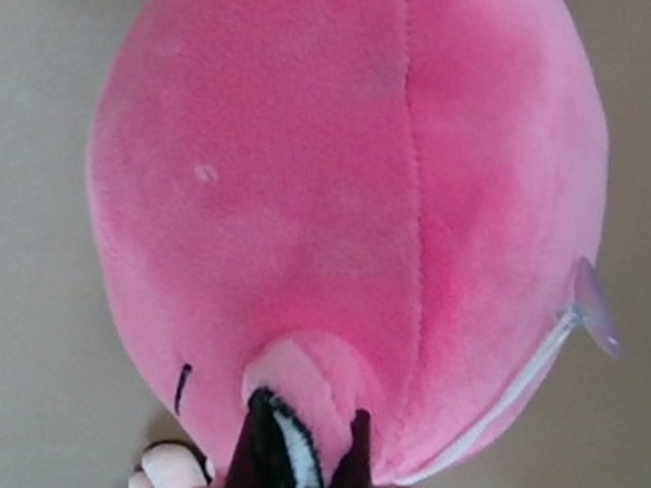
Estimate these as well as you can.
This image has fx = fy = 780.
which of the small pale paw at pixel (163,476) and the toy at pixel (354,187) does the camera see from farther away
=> the small pale paw
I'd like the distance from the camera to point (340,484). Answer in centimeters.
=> 13.4cm
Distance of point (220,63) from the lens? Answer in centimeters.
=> 16.1cm
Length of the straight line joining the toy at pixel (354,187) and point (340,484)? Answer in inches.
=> 2.2in
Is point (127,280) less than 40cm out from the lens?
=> yes
